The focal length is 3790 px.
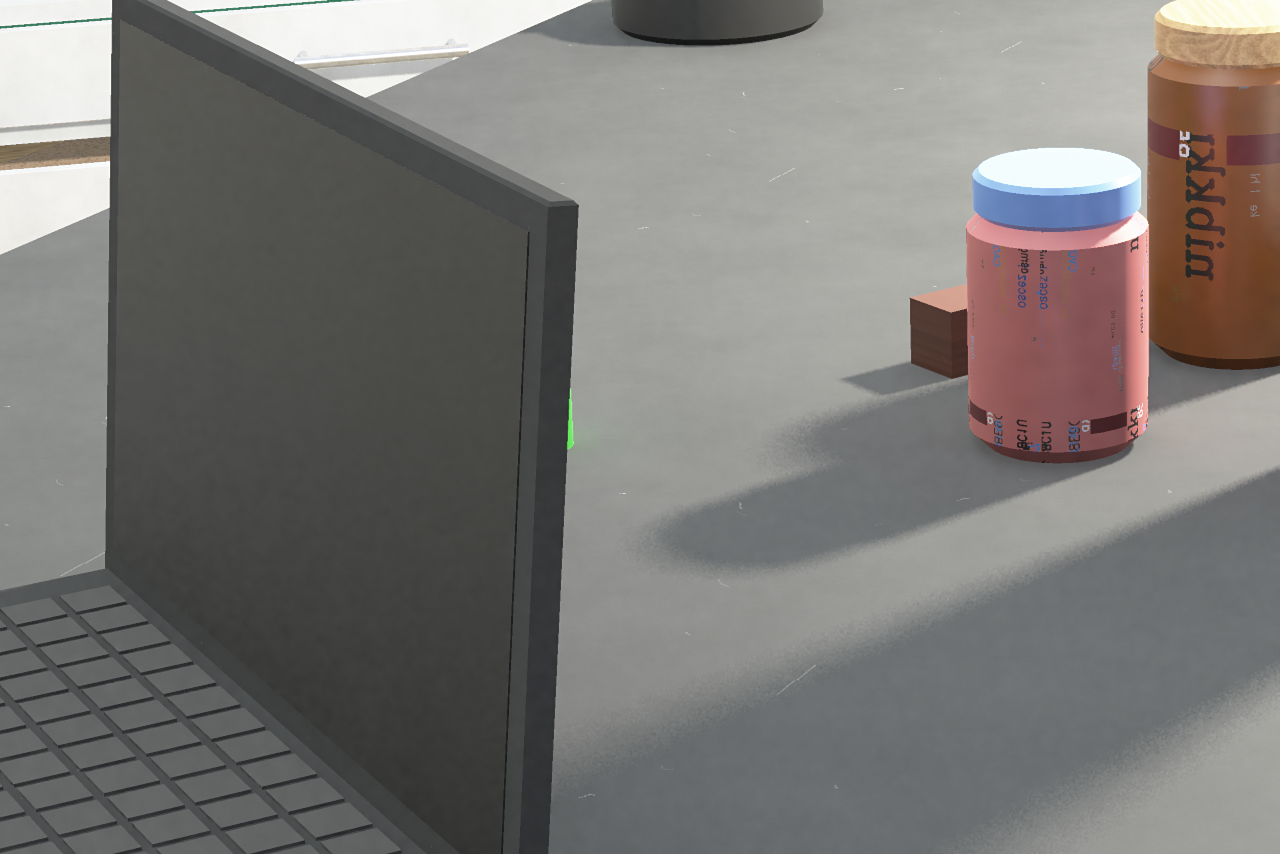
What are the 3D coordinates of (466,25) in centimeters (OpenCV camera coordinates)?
(-14.5, -33.5, 315.6)

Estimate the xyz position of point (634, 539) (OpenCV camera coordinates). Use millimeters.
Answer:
(-2, 36, 1222)

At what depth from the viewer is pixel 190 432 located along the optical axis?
1.104m

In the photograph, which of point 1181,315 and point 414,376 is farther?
point 1181,315

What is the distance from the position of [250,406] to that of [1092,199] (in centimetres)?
32.4

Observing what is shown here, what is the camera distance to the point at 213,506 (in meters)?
1.091

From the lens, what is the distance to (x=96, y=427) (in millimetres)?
1354

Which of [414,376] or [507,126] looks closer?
[414,376]

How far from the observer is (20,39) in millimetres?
3093

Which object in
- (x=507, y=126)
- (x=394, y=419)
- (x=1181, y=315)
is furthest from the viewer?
(x=507, y=126)

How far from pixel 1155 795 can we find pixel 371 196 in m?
0.265

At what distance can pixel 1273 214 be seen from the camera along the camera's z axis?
4.389 ft

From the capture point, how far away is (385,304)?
967 mm

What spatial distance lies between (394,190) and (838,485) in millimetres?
342

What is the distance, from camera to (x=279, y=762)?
1031 mm

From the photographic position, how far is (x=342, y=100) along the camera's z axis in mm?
984

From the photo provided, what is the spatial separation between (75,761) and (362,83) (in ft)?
7.065

